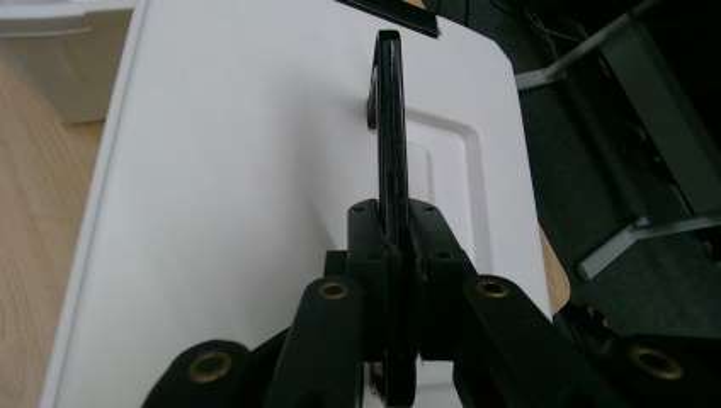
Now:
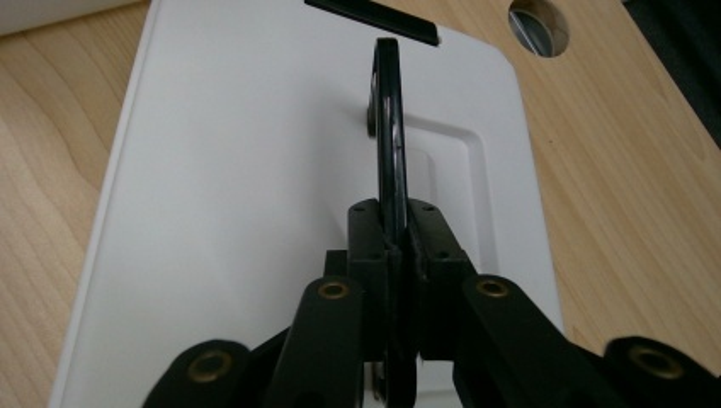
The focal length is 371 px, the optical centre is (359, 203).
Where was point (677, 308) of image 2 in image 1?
hidden
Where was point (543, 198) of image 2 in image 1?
hidden
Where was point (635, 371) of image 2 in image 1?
on the gripper
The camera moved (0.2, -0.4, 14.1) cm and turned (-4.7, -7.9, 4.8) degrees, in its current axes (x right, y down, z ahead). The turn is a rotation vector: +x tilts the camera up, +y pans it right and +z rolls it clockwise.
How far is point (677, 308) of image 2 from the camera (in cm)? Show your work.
Match in image 1: hidden, so can't triangulate
Estimated depth: about 24.0 cm
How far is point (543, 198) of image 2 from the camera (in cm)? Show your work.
Match in image 1: hidden, so can't triangulate
Estimated depth: about 23.0 cm
